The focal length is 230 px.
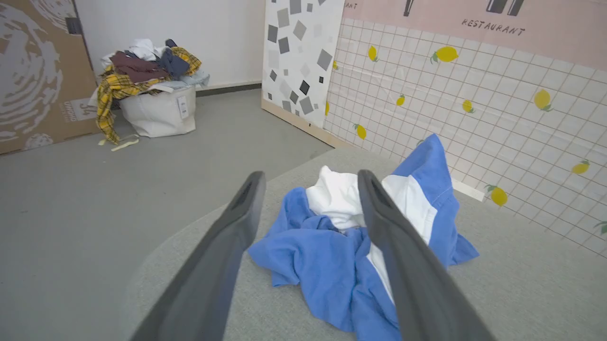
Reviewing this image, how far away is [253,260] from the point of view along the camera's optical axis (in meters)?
0.28

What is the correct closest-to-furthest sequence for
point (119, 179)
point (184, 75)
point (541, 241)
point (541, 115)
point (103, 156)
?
point (541, 241)
point (541, 115)
point (119, 179)
point (103, 156)
point (184, 75)

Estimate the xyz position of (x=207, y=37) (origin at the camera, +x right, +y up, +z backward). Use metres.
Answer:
(-0.631, 0.826, -1.529)

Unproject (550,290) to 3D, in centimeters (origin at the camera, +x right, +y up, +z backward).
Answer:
(31.1, -16.4, -27.0)

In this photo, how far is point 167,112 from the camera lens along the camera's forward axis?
3.673ft

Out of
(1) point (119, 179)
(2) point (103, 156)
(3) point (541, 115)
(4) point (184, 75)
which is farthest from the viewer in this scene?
(4) point (184, 75)

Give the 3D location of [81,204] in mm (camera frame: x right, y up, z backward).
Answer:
(-771, -153, -777)

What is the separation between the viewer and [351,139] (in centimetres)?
119.0

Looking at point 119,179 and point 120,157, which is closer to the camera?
point 119,179

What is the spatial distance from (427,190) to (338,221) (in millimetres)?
112

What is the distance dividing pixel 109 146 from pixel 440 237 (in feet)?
4.48

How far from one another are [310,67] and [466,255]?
112.1cm

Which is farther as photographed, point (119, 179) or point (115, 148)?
point (115, 148)

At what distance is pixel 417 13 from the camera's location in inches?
32.34

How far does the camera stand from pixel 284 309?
240 mm

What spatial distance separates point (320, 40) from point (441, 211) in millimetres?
1081

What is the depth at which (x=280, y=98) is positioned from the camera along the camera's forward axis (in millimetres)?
1450

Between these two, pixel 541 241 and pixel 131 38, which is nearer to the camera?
pixel 541 241

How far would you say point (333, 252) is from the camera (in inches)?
10.50

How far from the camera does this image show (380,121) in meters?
1.05

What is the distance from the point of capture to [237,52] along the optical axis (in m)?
1.73

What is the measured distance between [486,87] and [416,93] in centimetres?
22.9

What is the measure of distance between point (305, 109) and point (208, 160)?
23.62 inches
